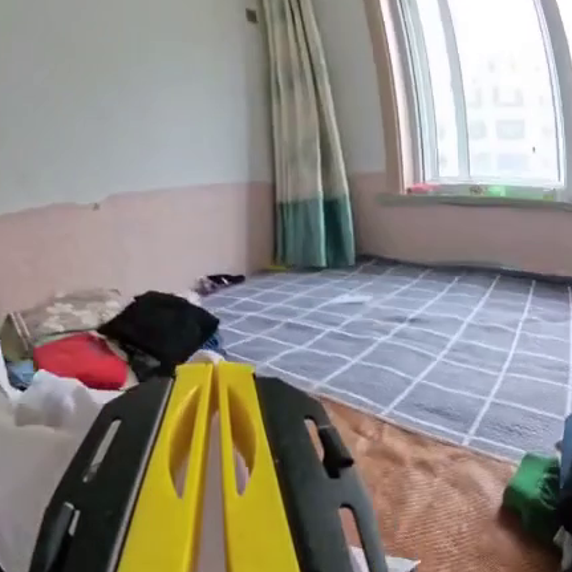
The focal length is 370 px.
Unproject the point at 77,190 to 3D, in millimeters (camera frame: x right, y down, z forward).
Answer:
(-1133, -583, 1884)

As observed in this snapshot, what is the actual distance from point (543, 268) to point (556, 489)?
6.505ft

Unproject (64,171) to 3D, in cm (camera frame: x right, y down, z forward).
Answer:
(-117.9, -68.4, 181.6)

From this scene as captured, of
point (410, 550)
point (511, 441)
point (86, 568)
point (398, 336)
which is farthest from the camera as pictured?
point (398, 336)

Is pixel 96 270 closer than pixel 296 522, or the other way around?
pixel 296 522

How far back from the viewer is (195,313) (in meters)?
1.264

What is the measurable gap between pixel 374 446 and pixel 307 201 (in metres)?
2.212

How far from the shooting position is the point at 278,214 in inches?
117.90

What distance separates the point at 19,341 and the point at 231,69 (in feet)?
7.914

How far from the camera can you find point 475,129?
2.607m

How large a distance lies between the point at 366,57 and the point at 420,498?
2.996m

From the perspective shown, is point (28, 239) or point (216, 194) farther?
point (216, 194)

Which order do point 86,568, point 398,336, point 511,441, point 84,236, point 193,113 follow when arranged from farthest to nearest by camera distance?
point 193,113
point 84,236
point 398,336
point 511,441
point 86,568

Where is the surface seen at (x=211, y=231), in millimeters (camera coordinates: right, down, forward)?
(-514, -392, 2623)

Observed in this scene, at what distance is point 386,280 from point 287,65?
185.1 cm

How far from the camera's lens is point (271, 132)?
9.790 feet

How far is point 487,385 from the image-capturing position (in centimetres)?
105.5

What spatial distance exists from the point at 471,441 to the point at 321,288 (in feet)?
5.074

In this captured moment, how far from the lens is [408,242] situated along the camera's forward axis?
2703 mm

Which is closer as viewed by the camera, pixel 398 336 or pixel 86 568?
pixel 86 568

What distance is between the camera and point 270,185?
301.3cm

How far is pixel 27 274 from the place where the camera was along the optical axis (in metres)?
1.676

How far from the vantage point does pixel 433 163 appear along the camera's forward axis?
2.829 metres
